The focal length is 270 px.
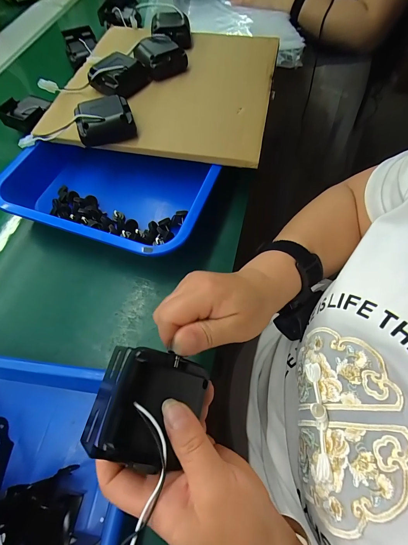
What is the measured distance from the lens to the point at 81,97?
16.16 inches

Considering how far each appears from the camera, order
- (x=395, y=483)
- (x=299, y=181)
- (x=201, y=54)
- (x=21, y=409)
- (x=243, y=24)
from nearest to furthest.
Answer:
(x=395, y=483) → (x=21, y=409) → (x=201, y=54) → (x=243, y=24) → (x=299, y=181)

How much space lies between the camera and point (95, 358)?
283mm

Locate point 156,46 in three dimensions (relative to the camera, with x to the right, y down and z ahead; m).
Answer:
(-0.074, -0.348, 0.423)

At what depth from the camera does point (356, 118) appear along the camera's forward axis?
36.31 inches

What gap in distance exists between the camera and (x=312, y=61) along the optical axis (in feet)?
2.312

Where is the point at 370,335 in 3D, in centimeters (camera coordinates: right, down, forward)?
(12.2, 4.6, 20.1)

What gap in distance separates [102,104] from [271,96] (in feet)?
0.814

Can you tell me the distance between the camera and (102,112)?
34.1 cm

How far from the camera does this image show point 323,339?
22.7 centimetres

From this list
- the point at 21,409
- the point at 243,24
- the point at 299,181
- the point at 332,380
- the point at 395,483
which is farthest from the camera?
the point at 299,181

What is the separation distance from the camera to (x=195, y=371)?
211mm

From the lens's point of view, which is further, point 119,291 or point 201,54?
point 201,54

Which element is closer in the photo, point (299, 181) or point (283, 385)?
point (283, 385)

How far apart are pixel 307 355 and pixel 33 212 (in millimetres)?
335

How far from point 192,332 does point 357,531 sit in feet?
0.497

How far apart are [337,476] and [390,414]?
0.054 metres

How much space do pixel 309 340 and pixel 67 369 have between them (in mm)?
226

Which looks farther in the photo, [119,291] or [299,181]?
[299,181]

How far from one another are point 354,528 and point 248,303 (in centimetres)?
14.9

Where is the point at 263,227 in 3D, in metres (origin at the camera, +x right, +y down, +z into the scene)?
(0.289, -0.219, 1.347)

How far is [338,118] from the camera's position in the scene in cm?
88.1

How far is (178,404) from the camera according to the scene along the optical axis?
18.2cm
